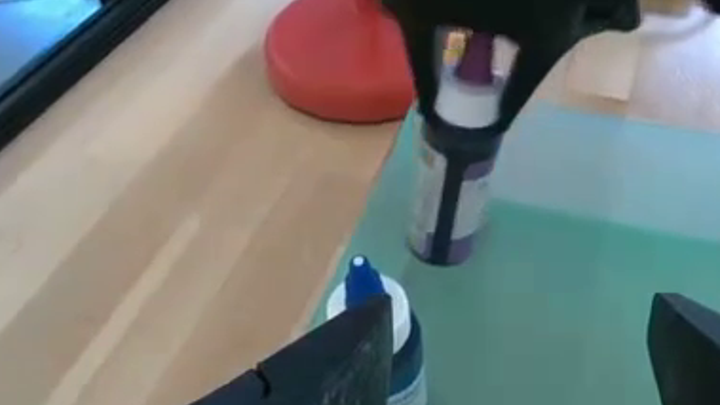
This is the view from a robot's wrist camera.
**Question:** Seen from the camera, which is farther off, point [50, 255] or the purple cap at [477, 59]?
a. the purple cap at [477, 59] b. point [50, 255]
**Answer:** b

**Question:** What's the length of the vector from the blue-capped bottle at [407, 377] to the purple cap at [477, 59]?
a. 5.3 centimetres b. 25.5 centimetres c. 11.6 centimetres d. 2.4 centimetres
**Answer:** c

**Question:** What's the range from the camera to point [122, 310]?
a. 59.9 centimetres b. 33.5 centimetres c. 106.9 centimetres d. 18.8 centimetres
**Answer:** b

